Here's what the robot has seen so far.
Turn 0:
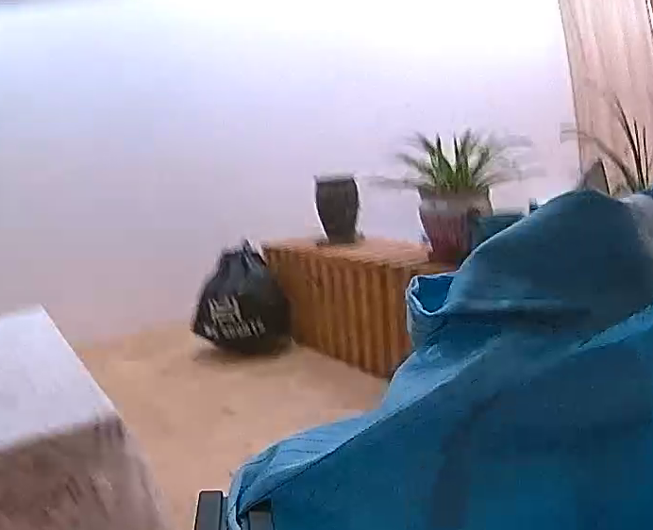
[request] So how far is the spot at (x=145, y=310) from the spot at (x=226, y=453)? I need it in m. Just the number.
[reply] 0.98
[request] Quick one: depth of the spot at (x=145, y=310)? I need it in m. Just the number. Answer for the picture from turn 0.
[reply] 1.87
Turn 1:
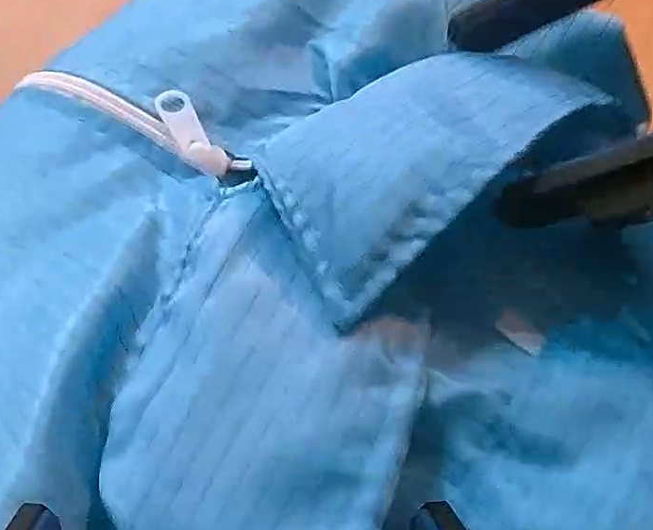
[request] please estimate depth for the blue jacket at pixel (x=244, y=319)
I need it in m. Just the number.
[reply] 0.13
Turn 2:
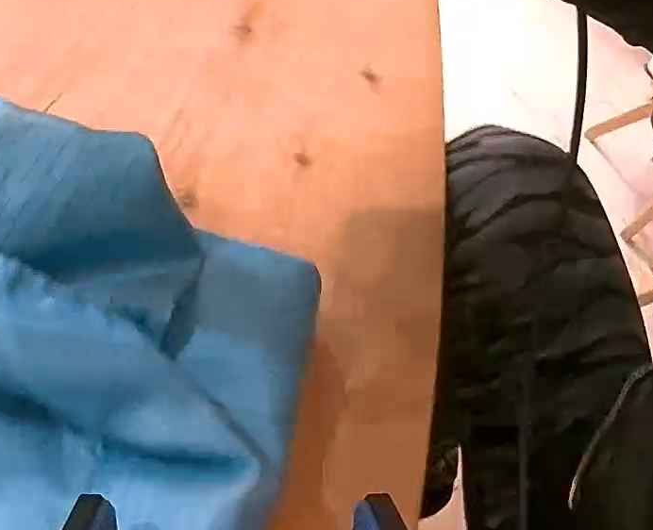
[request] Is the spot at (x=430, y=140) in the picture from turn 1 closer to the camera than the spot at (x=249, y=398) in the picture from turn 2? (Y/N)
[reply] Y
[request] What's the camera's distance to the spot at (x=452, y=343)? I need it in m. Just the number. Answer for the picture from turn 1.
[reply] 0.14
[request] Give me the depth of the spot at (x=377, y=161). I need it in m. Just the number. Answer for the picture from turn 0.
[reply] 2.32
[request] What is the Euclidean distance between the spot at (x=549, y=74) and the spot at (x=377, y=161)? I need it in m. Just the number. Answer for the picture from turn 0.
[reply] 1.43
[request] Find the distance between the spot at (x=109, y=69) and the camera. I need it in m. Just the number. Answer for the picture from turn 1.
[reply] 0.18
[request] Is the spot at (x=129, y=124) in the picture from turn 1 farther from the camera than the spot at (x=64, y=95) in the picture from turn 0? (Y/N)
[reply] N
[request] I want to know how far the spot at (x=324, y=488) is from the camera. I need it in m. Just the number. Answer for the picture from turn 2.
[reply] 0.20
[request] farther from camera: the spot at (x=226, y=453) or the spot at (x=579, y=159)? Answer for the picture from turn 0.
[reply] spot at (x=579, y=159)
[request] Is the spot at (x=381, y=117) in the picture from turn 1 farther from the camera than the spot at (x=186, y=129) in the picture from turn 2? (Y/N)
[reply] N
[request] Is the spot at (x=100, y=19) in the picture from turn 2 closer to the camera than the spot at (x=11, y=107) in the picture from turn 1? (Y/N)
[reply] N
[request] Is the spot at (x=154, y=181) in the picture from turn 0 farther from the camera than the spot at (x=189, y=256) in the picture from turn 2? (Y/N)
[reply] Y
